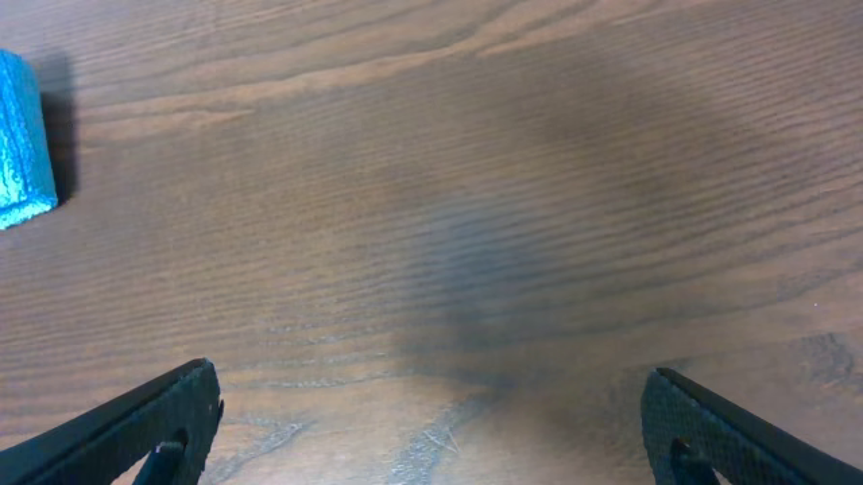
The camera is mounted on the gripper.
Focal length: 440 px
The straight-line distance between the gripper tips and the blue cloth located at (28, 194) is 275 millimetres.
